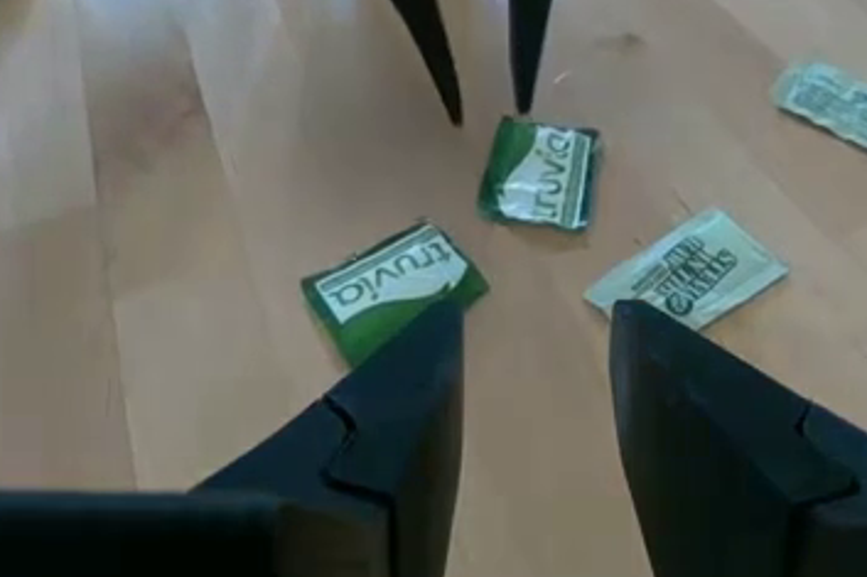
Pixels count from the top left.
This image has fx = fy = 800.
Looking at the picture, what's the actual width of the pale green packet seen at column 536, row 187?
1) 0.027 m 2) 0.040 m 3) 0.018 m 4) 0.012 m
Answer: 2) 0.040 m
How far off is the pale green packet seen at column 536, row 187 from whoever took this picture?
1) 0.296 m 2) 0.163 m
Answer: 1) 0.296 m
